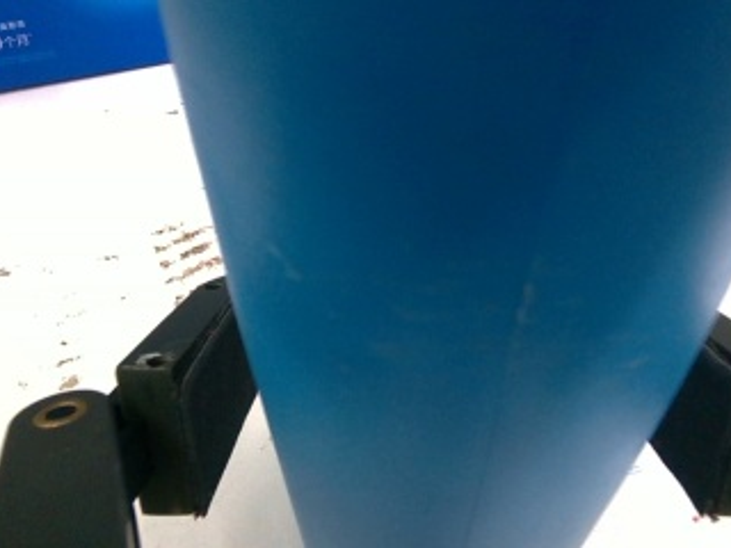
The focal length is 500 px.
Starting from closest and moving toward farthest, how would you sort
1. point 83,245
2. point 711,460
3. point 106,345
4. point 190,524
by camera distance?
point 711,460, point 190,524, point 106,345, point 83,245

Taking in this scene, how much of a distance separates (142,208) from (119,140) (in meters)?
0.073

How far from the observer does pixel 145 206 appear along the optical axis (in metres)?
0.245

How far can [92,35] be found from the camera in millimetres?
340

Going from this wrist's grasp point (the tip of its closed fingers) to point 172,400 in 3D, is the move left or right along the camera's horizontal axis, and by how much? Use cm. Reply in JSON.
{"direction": "left", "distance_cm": 4.0}

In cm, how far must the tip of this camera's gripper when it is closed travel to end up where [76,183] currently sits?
22.5

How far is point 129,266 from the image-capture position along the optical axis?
8.48 inches

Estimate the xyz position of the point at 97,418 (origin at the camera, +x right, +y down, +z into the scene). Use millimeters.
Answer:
(-33, 18, 63)

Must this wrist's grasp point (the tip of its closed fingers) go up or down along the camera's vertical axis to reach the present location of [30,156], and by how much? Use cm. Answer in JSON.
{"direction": "up", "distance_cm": 7.1}

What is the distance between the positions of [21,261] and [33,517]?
0.681 ft

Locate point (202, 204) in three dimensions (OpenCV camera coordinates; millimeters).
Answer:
(-79, -34, 245)

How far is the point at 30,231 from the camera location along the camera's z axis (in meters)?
0.232

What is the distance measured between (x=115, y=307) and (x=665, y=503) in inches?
7.91

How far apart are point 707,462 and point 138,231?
8.95 inches

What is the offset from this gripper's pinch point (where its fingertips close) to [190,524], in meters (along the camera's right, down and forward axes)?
(-0.061, 0.063, 0.026)

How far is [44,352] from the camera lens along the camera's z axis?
183 mm

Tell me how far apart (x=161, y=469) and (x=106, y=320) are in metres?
0.141

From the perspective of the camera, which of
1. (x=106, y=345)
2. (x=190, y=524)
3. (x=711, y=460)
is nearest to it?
(x=711, y=460)

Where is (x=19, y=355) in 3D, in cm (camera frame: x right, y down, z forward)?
(-12.5, 2.9, 18.3)

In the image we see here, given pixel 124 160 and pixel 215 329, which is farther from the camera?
pixel 124 160

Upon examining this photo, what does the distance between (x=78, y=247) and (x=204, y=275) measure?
63 mm

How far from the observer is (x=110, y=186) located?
25.8cm

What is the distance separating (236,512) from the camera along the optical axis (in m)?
0.142

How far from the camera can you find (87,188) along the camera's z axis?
0.845 feet

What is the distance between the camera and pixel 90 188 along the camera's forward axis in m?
0.257

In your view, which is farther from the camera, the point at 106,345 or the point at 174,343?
the point at 106,345

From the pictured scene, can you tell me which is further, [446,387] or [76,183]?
[76,183]
